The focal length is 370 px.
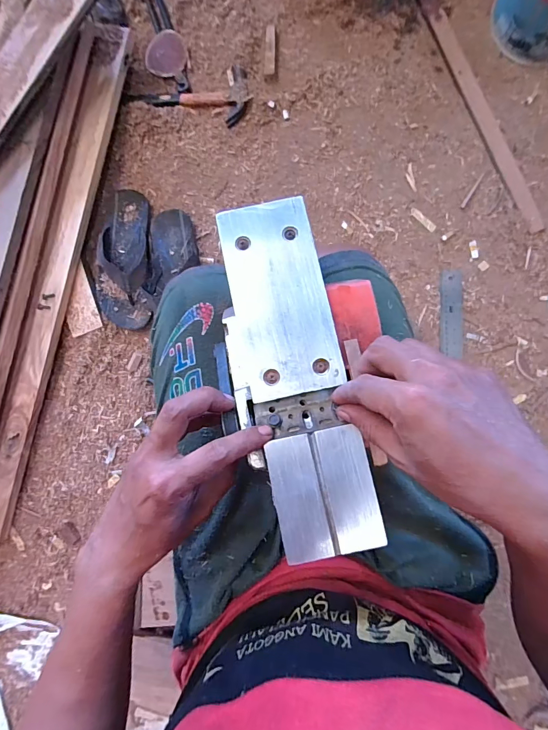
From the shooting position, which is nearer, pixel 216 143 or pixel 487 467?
pixel 487 467

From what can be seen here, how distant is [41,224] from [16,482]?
0.526 metres

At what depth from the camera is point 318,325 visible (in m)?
0.289

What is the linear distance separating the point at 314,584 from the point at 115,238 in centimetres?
71.3

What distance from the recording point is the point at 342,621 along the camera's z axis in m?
0.294

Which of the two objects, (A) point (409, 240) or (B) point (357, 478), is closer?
(B) point (357, 478)

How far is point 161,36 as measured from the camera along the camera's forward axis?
30.27 inches

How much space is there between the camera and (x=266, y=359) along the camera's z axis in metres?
0.290

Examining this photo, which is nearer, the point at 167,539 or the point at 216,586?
the point at 167,539

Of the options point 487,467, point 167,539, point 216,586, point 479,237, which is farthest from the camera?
point 479,237

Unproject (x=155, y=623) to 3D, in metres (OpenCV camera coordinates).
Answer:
(-0.187, 0.408, 0.577)

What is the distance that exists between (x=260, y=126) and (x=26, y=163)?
0.463m

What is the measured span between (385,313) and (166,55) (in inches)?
31.48

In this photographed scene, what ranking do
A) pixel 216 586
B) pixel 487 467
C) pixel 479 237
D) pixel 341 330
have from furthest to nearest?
pixel 479 237
pixel 216 586
pixel 341 330
pixel 487 467

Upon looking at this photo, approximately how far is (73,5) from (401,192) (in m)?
0.658

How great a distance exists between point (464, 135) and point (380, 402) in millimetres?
762

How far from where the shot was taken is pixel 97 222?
77.5 centimetres

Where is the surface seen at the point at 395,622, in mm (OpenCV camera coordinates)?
(99, 211, 299)

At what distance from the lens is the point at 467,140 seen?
725 mm

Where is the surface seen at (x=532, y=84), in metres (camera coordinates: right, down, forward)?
(0.518, -0.560, 0.731)

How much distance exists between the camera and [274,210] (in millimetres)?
309

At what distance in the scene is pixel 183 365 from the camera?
355 millimetres

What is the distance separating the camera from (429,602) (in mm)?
370
